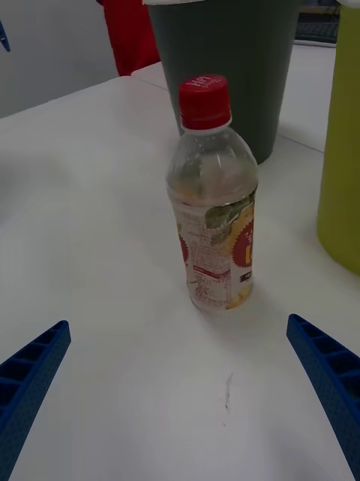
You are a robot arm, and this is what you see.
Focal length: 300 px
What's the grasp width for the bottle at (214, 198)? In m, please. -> 0.063
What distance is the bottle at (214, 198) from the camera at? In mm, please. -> 201
